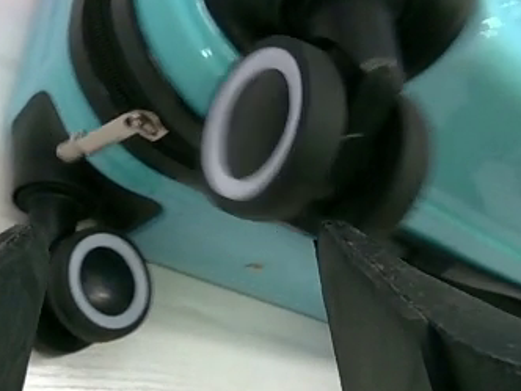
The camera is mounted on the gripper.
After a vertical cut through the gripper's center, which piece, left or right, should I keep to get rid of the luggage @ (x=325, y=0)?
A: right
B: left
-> B
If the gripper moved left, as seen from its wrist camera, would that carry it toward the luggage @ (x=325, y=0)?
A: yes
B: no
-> B
